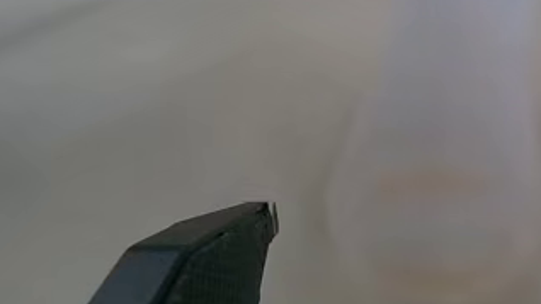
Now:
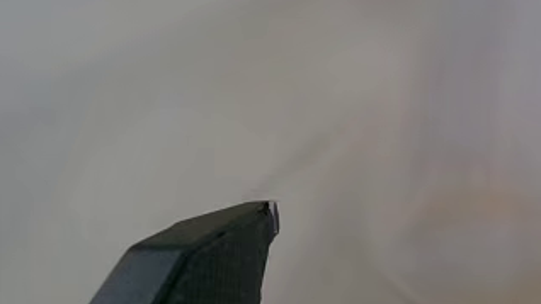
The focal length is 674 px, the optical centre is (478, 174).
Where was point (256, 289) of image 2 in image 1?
on the gripper
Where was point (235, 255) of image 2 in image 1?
on the gripper
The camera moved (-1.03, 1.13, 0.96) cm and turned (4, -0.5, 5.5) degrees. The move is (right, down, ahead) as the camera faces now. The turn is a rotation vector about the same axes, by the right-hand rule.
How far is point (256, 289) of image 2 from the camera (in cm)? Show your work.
In image 1: it moves with the camera, so can't triangulate
Depth ≈ 9.3 cm
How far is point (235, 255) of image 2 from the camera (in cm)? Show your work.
In image 1: it moves with the camera, so can't triangulate
Depth ≈ 8.5 cm
